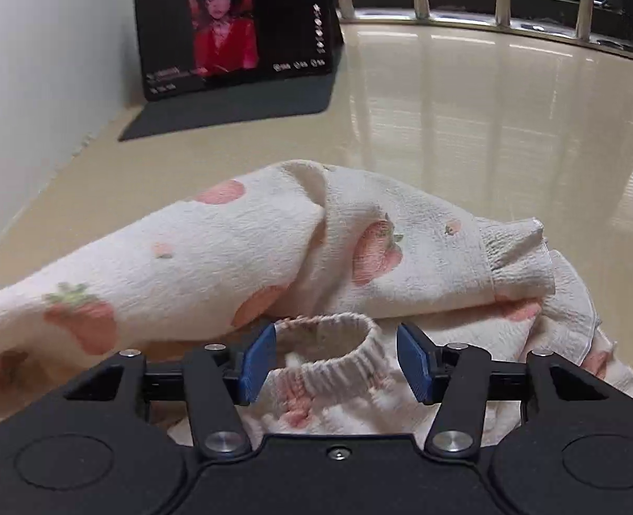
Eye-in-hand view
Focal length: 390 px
Q1. how much behind the point at (555, 231) is the point at (352, 72)
A1. 16.4 centimeters

Q2. For this photo, is the point at (251, 125) or the point at (358, 57) closer to the camera?
A2. The point at (251, 125)

Q3. does the camera sit more than 20 centimeters from the point at (187, 42)
A3. Yes

Q4. Is the point at (239, 260) nearer the camera than the point at (579, 66), or is it the reverse?
A4. The point at (239, 260)

Q5. distance from the point at (352, 72) to the point at (555, 231)?
A5. 27.8 centimeters

Q6. What's the straight distance from the point at (251, 125) over to the point at (239, 260)?
A6. 23.0 centimeters

